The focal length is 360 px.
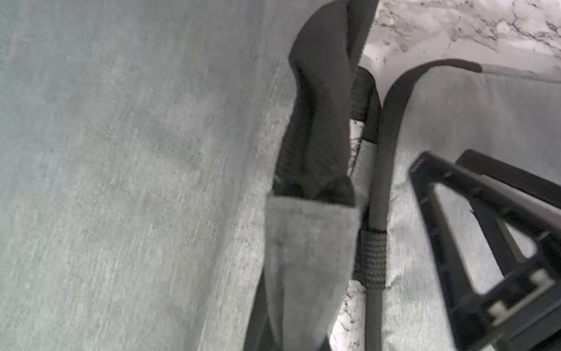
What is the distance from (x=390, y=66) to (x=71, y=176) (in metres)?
0.226

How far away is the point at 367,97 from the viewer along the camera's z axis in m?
0.252

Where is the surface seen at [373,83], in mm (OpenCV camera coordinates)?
(67, -63, 255)

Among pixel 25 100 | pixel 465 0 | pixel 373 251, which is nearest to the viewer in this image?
pixel 25 100

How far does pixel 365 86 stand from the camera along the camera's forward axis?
25.2 cm

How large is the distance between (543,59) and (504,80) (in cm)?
9.3

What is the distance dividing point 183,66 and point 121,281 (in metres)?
0.116

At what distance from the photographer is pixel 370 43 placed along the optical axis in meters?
0.269

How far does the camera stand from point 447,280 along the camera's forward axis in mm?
154

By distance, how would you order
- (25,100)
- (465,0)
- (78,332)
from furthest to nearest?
(465,0)
(78,332)
(25,100)

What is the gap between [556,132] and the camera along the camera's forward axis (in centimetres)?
27.5

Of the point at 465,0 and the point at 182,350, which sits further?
the point at 465,0

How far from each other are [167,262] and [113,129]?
0.076m

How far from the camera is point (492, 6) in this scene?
0.944 feet

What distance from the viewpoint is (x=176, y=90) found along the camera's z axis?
0.202m

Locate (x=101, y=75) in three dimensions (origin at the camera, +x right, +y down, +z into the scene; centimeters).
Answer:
(-9.6, -5.1, 18.9)

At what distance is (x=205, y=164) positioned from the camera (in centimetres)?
21.2

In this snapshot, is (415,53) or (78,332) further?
(415,53)

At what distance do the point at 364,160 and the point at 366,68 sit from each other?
0.069m

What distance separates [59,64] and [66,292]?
0.112 metres

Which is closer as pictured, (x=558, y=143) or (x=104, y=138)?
(x=104, y=138)

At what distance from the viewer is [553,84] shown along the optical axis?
0.270m

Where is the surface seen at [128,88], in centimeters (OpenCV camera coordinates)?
(-8.3, -4.5, 19.4)
